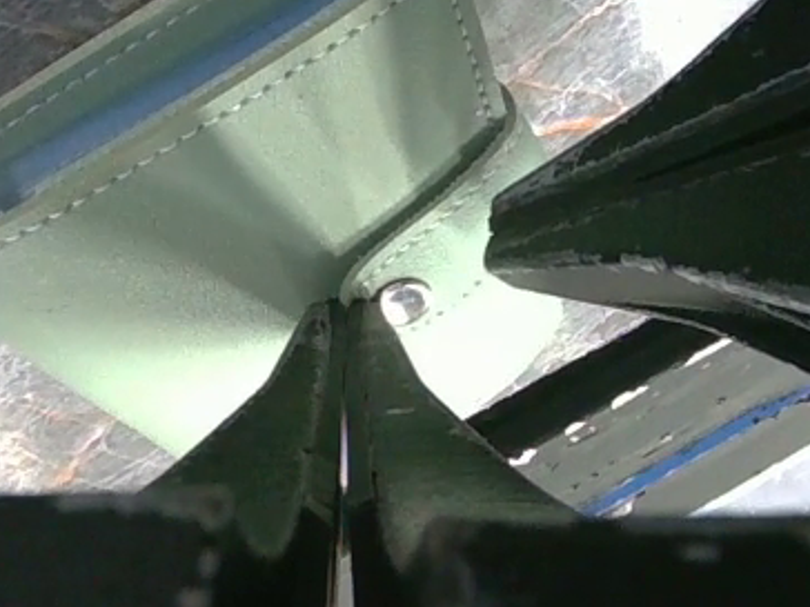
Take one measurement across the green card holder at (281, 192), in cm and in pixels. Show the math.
Real size: about 7.4 cm
Edges: (50, 372), (500, 86)
Apparent size = sqrt((500 - 50)^2 + (372 - 86)^2) = 533 px
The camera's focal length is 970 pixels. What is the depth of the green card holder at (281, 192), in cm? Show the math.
Depth = focal length * real size / apparent size = 970 * 7.4 / 533 = 13.5 cm
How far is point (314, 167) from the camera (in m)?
0.127
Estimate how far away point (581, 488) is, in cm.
29.4
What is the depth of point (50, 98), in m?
0.121
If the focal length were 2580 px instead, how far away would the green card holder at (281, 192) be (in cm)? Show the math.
Depth = focal length * real size / apparent size = 2580 * 7.4 / 533 = 35.8 cm
